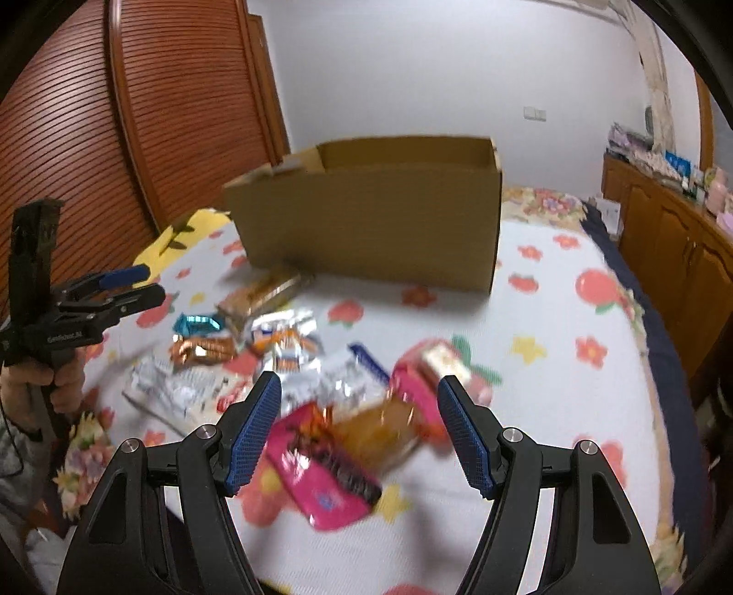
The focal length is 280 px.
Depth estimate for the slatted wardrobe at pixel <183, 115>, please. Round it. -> 69cm
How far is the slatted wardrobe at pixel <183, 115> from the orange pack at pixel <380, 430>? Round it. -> 112cm
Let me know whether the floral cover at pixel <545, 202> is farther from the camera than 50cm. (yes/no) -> yes
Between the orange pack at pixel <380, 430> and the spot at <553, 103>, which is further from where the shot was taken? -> the spot at <553, 103>
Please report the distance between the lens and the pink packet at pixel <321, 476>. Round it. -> 14cm
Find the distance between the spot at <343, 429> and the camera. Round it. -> 14cm
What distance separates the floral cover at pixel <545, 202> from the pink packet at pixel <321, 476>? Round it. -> 136cm
